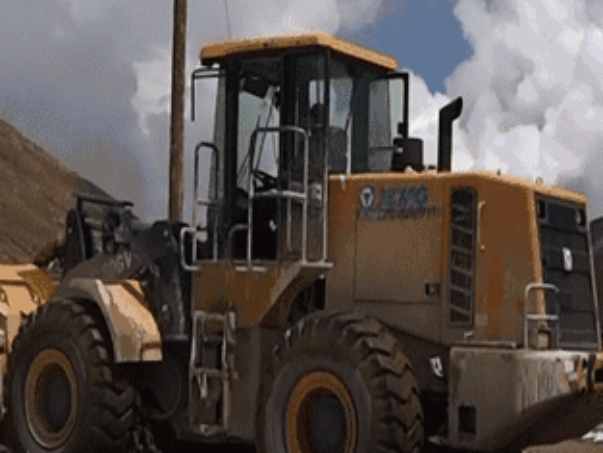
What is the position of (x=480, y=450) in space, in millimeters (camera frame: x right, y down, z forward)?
(1154, 1439, 8387)

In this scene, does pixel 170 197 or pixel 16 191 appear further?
pixel 16 191

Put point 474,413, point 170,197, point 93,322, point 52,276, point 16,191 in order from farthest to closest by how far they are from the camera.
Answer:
point 16,191 → point 170,197 → point 52,276 → point 93,322 → point 474,413

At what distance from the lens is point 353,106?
9.61m

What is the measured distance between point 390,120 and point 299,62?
32.2 inches

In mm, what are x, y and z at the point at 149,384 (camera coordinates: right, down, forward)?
(-1169, 1215, 10099)

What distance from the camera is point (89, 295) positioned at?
10041 millimetres

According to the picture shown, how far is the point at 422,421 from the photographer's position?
849cm

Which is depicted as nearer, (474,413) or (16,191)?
(474,413)

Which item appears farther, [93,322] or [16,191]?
[16,191]

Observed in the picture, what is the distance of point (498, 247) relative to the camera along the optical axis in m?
8.69

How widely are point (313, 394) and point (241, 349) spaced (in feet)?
3.00

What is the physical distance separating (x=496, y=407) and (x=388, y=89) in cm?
274

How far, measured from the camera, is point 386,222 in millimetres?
9063

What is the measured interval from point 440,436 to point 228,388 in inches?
66.5

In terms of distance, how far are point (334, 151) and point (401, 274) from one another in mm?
1097

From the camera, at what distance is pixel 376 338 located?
842cm

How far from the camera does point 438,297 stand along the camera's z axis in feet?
28.7

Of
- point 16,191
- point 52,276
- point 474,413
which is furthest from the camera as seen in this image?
point 16,191

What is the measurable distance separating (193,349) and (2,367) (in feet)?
6.84

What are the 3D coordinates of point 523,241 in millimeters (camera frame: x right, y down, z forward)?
(1465, 102, 8641)

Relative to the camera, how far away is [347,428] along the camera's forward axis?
8.53 m

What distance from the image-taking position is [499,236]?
8701 mm
